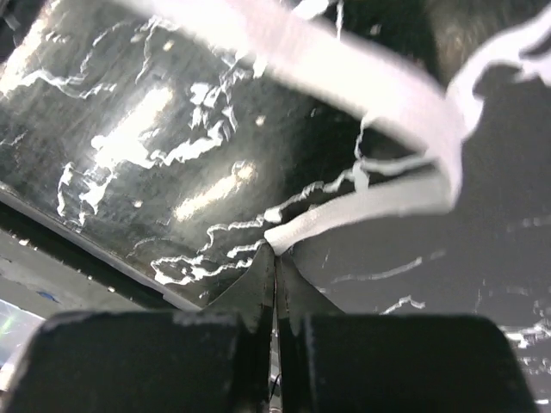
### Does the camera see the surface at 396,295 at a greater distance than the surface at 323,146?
yep

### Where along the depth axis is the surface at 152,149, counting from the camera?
11.9 centimeters

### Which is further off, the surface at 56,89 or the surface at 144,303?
the surface at 144,303

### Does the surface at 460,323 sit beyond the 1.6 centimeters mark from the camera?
yep

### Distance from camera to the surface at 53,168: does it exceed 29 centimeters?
nope

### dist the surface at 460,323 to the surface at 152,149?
11.1 centimeters

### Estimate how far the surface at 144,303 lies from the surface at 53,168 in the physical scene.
12.3 centimeters

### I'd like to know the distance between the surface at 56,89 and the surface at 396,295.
15.9 centimeters

